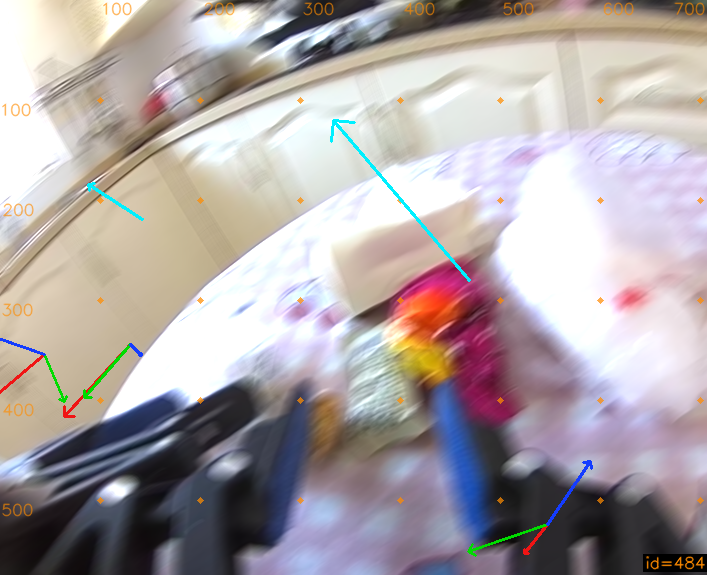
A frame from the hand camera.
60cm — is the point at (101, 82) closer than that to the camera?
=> no
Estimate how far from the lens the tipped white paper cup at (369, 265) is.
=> 18.4cm
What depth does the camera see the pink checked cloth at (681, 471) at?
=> 8.6cm
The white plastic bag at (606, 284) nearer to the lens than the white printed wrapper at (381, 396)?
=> yes
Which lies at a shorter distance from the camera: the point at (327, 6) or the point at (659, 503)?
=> the point at (659, 503)
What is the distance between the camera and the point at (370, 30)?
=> 75.3cm
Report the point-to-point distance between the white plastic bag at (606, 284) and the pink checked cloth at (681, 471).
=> 7.6cm
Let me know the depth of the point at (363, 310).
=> 19.5cm
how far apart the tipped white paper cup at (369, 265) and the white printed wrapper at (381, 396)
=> 6.5cm
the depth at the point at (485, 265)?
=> 20.6cm
